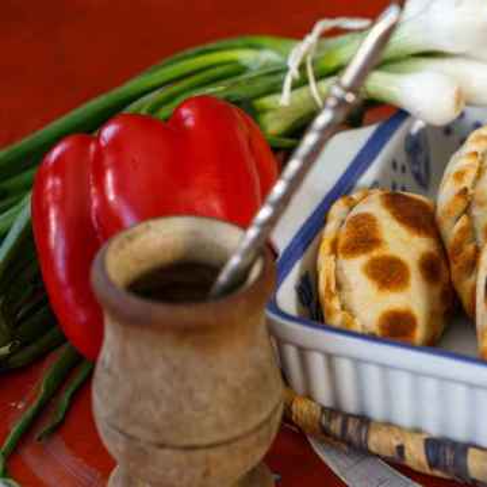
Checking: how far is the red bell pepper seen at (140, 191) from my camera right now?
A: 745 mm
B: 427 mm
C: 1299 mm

A: 745 mm

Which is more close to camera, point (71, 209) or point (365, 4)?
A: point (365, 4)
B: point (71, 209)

B: point (71, 209)

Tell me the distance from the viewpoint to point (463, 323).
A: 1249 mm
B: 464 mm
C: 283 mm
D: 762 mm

D: 762 mm

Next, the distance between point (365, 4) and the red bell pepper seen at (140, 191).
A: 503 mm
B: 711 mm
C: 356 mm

C: 356 mm

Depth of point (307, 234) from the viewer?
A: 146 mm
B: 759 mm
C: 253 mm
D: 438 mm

B: 759 mm

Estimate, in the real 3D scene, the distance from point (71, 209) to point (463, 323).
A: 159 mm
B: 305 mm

A: 159 mm

